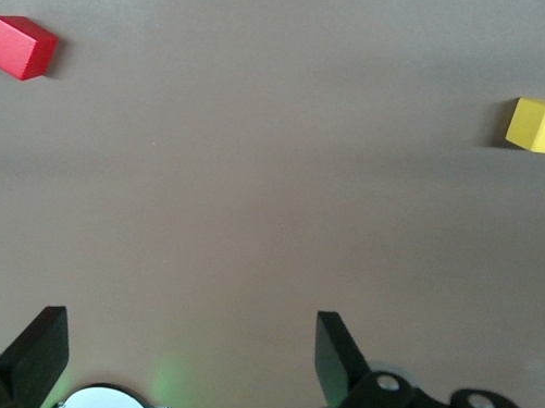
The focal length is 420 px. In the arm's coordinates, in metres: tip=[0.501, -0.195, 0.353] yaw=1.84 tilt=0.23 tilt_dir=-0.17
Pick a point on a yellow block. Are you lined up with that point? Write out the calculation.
Yellow block: pixel (535, 128)
Spot straight below the gripper: (238, 141)
Offset right in the image ~ 0.311 m
Offset up in the image ~ 0.023 m
Image right, in the arm's axes = (cos(yaw), sin(yaw)) = (cos(1.84), sin(1.84)) = (-0.266, 0.964)
Image up, in the arm's axes = (-sin(yaw), cos(yaw)) = (-0.964, -0.266)
Move = offset right * image right + offset up * image up = 0.311 * (-0.266, 0.964) + 0.023 * (-0.964, -0.266) = (-0.105, 0.294) m
Target = tip + move = (0.501, -0.195) + (-0.105, 0.294) = (0.396, 0.099) m
Distance to move = sqrt((-0.105)**2 + 0.294**2) = 0.312 m
Lined up (within 0.02 m)? 0.312 >= 0.02, so no
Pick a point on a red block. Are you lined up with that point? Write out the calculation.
Red block: pixel (21, 47)
Spot straight below the gripper: (238, 141)
Offset right in the image ~ -0.224 m
Offset up in the image ~ 0.114 m
Image right, in the arm's axes = (cos(yaw), sin(yaw)) = (cos(1.84), sin(1.84)) = (-0.266, 0.964)
Image up, in the arm's axes = (-sin(yaw), cos(yaw)) = (-0.964, -0.266)
Move = offset right * image right + offset up * image up = -0.224 * (-0.266, 0.964) + 0.114 * (-0.964, -0.266) = (-0.050, -0.246) m
Target = tip + move = (0.501, -0.195) + (-0.050, -0.246) = (0.451, -0.441) m
Distance to move = sqrt((-0.050)**2 + (-0.246)**2) = 0.251 m
Lined up (within 0.02 m)? 0.251 >= 0.02, so no
